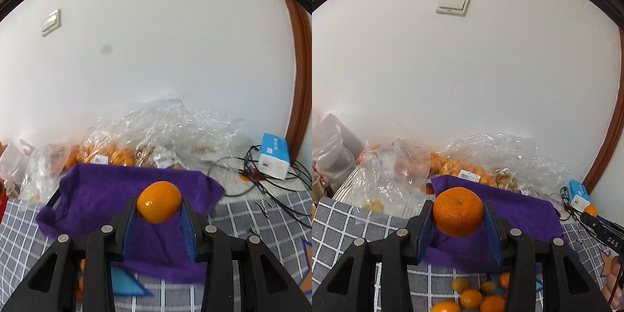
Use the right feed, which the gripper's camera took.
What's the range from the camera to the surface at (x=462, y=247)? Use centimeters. The range from the camera to the surface at (x=462, y=247) is 24 centimeters.
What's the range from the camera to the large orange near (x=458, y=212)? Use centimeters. The range from the camera to the large orange near (x=458, y=212) is 10 centimeters.
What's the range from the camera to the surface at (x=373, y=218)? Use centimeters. The range from the camera to the surface at (x=373, y=218) is 22 centimeters.
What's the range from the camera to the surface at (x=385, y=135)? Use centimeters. The range from the camera to the surface at (x=385, y=135) is 44 centimeters.
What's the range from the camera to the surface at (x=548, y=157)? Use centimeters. The range from the camera to the surface at (x=548, y=157) is 45 centimeters.
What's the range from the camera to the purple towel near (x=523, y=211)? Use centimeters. The range from the camera to the purple towel near (x=523, y=211) is 36 centimeters.
